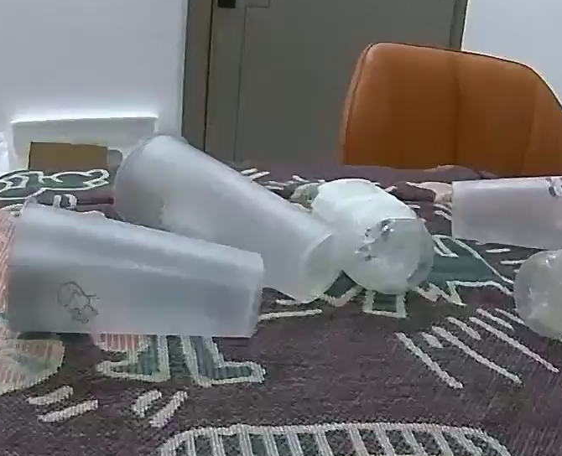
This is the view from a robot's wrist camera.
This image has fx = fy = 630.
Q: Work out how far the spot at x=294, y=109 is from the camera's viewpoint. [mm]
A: 1923 mm
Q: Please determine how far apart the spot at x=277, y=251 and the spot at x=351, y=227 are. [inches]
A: 2.3 in
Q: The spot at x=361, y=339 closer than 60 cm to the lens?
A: yes
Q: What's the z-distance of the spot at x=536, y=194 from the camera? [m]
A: 0.538 m
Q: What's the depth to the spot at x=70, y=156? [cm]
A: 179.9 cm
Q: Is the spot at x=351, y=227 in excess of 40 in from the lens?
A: no
